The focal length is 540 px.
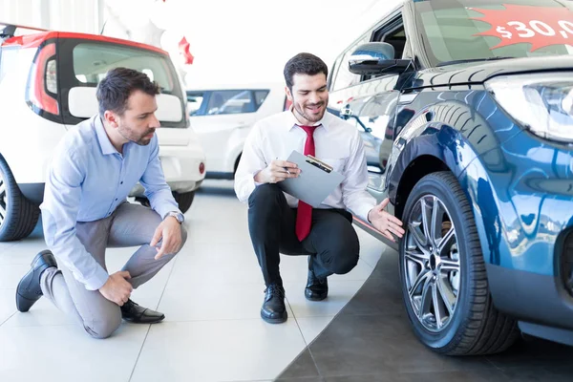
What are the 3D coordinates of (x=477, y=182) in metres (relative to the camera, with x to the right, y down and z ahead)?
(0.57, -0.02, 1.63)

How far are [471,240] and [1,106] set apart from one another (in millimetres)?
3140

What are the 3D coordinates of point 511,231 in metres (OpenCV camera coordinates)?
(0.63, 0.11, 1.51)

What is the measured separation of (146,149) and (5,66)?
1911 mm

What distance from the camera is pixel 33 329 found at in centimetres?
228

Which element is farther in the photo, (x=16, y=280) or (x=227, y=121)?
(x=227, y=121)

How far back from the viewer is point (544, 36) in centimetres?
241

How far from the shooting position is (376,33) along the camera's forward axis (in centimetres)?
326

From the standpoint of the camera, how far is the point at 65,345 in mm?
2121

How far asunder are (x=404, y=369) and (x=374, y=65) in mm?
1293

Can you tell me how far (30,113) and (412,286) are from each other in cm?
267

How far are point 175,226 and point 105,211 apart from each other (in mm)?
350

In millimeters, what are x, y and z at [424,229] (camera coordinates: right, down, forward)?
(513, 144, 2006)

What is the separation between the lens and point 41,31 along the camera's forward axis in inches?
145

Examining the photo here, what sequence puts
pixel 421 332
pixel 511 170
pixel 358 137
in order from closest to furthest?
1. pixel 511 170
2. pixel 421 332
3. pixel 358 137

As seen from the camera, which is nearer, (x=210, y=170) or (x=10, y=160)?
(x=10, y=160)

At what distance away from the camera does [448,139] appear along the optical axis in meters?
1.79

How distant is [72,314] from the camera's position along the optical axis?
221 cm

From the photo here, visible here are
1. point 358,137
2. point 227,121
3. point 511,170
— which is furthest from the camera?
point 227,121

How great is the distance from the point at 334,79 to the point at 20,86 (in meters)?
2.18

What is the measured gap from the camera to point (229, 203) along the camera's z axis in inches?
243

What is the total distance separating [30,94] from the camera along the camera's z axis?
3.47 m

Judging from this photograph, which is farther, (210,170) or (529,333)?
(210,170)
